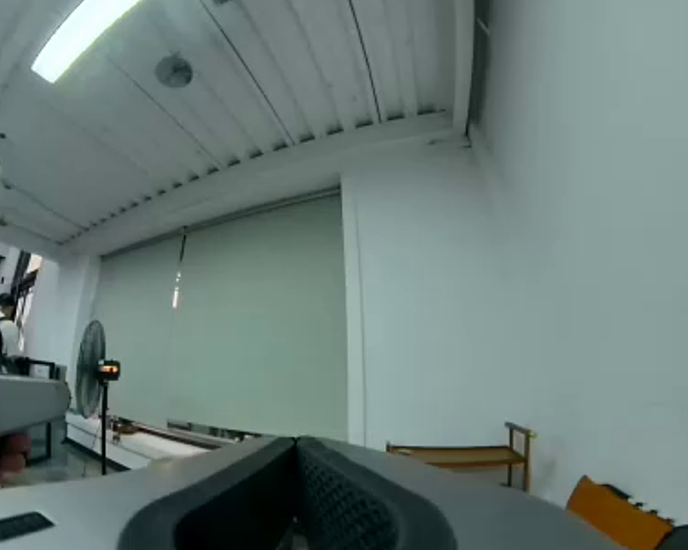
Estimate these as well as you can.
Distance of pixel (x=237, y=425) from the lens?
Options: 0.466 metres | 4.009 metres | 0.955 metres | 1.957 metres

1.957 metres

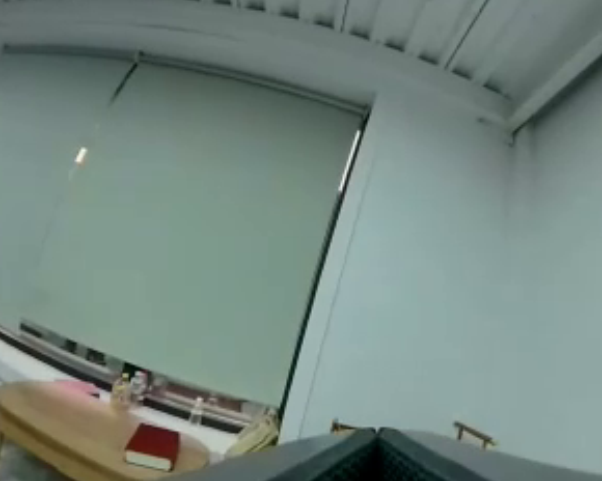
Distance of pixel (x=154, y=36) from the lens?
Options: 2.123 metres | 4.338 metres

2.123 metres

